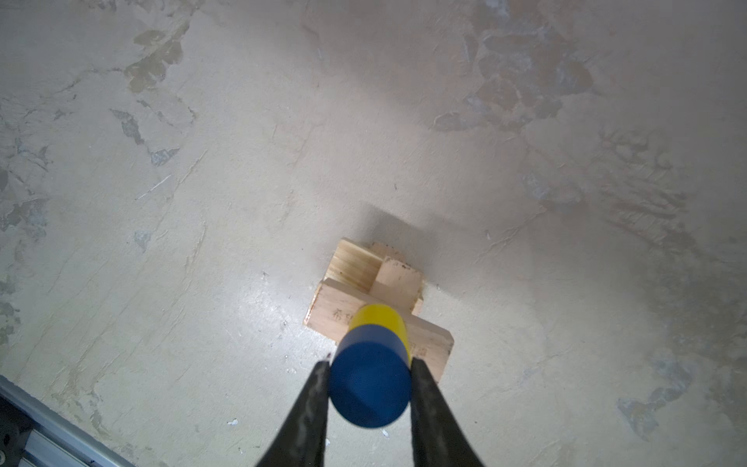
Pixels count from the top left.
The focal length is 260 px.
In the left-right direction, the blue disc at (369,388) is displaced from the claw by 1 millimeter to the right.
